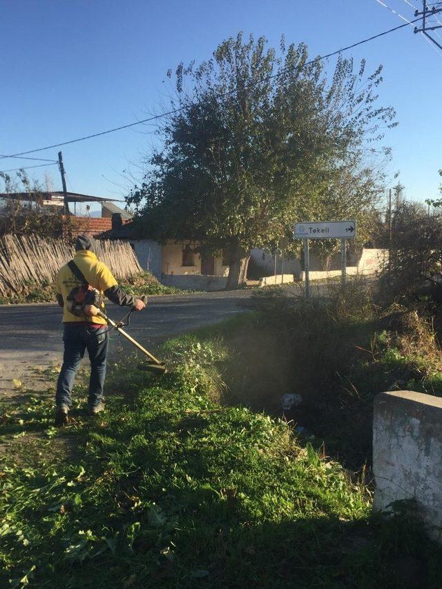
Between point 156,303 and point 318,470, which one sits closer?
point 318,470

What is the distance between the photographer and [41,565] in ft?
9.58

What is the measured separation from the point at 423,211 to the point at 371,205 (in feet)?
64.2

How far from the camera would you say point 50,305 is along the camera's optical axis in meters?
14.6

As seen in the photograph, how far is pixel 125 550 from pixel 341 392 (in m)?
5.38

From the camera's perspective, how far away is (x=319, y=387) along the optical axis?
27.1 ft

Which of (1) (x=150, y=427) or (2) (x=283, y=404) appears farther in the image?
(2) (x=283, y=404)

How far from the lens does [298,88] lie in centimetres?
2314

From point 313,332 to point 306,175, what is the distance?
15459mm

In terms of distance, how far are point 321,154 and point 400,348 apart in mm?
16689

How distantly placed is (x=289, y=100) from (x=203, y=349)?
18.1m

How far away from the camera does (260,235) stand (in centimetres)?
2380

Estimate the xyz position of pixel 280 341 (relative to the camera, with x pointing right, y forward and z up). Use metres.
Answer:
(0.98, 8.95, -0.79)

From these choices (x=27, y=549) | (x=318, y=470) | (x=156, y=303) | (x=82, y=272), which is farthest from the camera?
(x=156, y=303)

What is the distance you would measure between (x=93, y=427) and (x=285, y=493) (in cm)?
207

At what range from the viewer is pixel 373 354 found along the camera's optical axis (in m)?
7.96

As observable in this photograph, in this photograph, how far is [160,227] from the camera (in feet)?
78.6

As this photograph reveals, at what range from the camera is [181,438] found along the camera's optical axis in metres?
4.48

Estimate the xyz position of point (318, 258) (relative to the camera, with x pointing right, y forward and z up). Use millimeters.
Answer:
(5762, 31734, 2097)

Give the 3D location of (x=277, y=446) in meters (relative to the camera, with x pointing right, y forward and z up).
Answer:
(0.47, 4.45, -1.26)

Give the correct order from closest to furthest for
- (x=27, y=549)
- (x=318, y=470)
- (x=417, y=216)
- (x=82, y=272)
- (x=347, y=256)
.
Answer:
1. (x=27, y=549)
2. (x=318, y=470)
3. (x=82, y=272)
4. (x=417, y=216)
5. (x=347, y=256)

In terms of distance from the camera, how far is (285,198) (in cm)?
2272

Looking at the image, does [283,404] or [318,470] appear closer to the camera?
[318,470]
